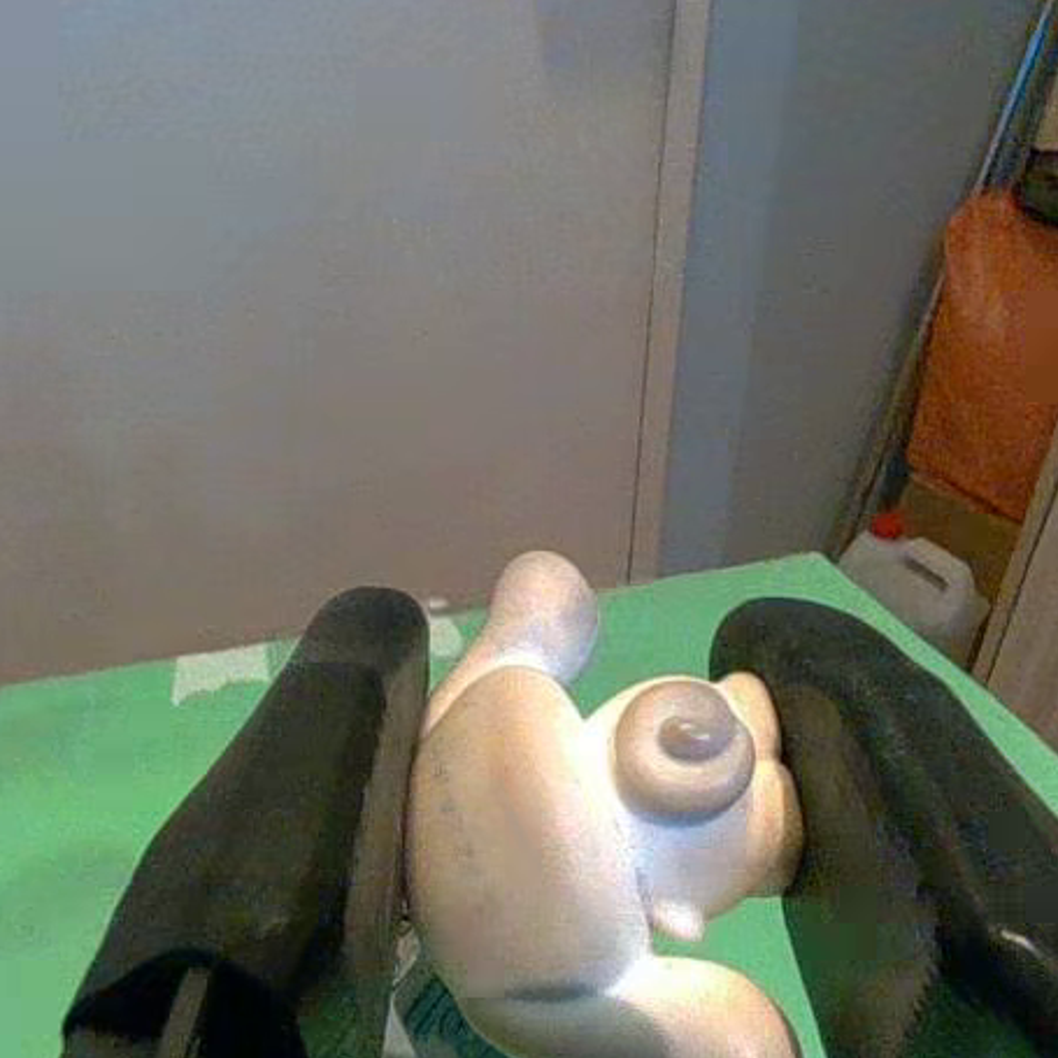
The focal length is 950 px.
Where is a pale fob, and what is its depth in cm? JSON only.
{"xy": [568, 835], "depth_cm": 7.2}
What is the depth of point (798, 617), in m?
0.091
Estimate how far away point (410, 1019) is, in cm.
10.2
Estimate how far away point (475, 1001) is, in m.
0.072
